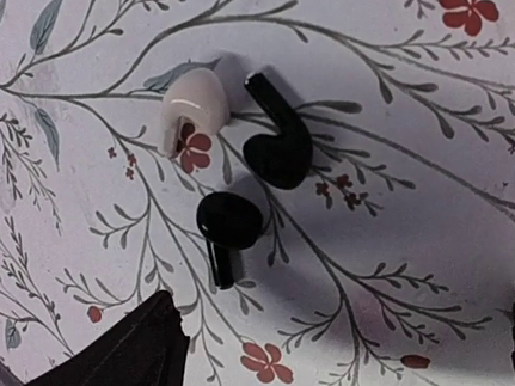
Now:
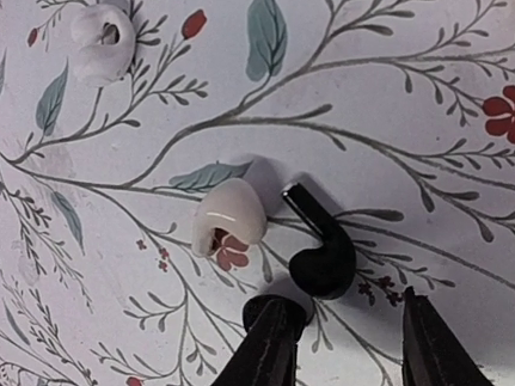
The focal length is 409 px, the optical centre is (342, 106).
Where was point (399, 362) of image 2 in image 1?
[357, 279]
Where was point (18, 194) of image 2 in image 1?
[5, 117]
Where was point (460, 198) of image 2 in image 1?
[419, 90]
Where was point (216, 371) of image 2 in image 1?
[172, 290]
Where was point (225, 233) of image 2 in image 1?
[190, 130]
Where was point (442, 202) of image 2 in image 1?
[401, 93]
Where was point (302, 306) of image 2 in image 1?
[259, 208]
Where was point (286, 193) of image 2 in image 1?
[247, 81]
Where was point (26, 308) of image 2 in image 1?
[0, 240]
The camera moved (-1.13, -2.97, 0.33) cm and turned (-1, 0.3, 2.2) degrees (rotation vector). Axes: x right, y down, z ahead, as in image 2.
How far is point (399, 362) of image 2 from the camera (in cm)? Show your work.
In image 1: (357, 279)
Lens distortion: too large to triangulate
Depth by eye ≈ 10.3 cm
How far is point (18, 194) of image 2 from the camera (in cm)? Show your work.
In image 1: (5, 117)
Lens distortion: too large to triangulate
Depth by eye ≈ 13.7 cm
